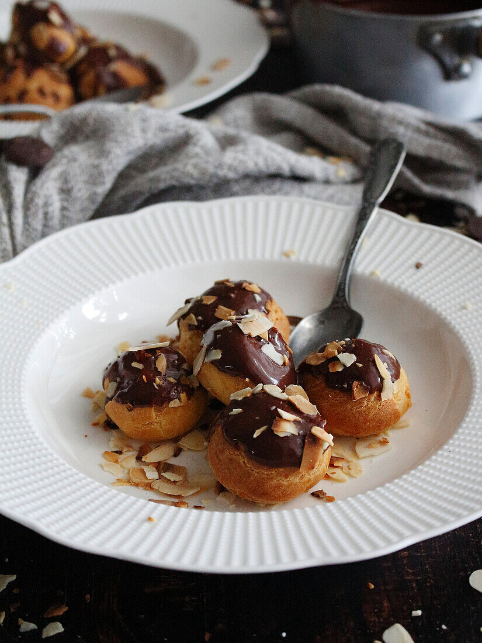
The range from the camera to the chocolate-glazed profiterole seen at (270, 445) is 0.410 meters.
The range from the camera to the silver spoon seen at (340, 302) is 0.545 meters.
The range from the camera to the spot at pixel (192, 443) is 0.463 meters.
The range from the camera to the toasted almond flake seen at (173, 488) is 0.439 meters.
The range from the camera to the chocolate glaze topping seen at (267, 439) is 0.411 meters.
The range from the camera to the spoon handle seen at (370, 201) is 0.586 meters.
